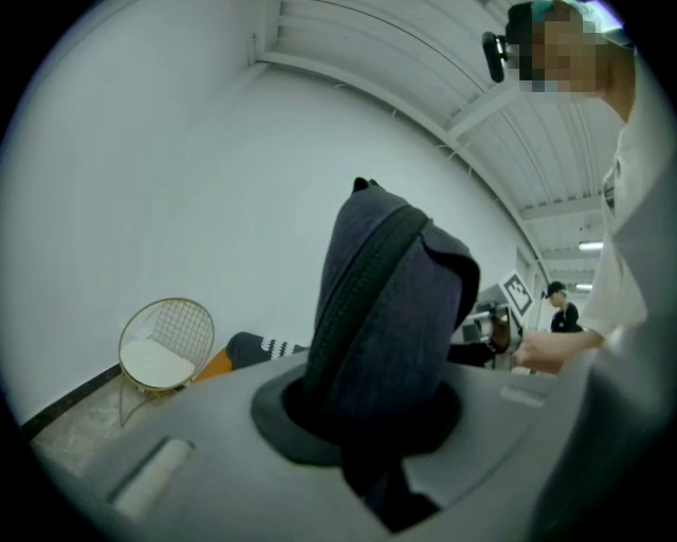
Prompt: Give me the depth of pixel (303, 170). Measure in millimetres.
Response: Roughly 1076 mm

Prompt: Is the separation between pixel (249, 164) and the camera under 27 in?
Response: No

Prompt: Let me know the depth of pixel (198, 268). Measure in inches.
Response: Roughly 31.3 in

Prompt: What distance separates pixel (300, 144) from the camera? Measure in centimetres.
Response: Roughly 108.1 cm

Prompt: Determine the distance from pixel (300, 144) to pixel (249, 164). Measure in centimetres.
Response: Roughly 44.9 cm

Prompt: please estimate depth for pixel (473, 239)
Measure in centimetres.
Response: Roughly 154.5 cm

